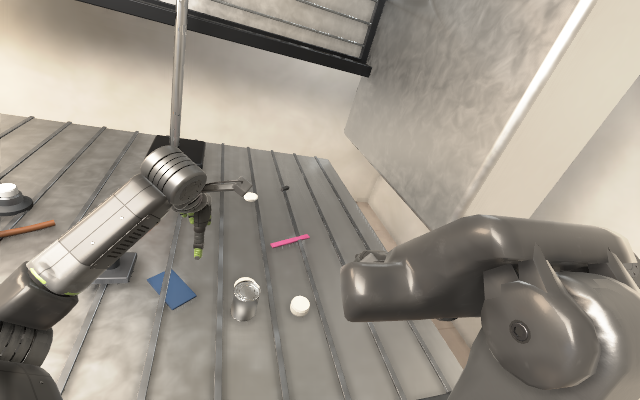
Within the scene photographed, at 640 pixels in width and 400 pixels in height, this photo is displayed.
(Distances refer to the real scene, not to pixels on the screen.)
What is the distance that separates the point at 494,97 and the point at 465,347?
5.100 feet

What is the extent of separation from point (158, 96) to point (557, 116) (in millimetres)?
2222

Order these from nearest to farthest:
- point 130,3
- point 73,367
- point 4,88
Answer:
point 73,367 → point 130,3 → point 4,88

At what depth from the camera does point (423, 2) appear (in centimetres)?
125.4

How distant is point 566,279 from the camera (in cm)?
12.9

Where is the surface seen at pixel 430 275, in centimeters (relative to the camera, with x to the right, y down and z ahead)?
(6.4, 4.4, 16.6)

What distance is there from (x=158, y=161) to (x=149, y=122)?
2.022 meters

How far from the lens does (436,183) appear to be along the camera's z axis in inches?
43.19

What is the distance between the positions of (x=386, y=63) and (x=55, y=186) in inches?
59.61

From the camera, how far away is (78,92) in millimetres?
1884

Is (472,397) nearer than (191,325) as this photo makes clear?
Yes

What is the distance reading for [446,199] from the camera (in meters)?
1.045

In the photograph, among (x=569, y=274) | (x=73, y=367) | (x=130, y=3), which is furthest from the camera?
(x=130, y=3)

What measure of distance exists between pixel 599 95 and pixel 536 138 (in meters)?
0.205

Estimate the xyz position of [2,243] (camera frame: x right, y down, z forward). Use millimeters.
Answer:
(-854, 117, 775)

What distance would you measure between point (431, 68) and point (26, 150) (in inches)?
65.05

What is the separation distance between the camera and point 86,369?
58.7 cm

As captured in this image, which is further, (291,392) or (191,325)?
(191,325)

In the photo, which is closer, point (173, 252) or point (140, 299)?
point (140, 299)

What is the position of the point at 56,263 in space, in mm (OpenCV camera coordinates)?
(-335, 81, 366)

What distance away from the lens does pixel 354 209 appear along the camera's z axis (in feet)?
4.700

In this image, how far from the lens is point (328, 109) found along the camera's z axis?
2.389m

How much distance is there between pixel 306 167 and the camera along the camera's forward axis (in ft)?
5.596
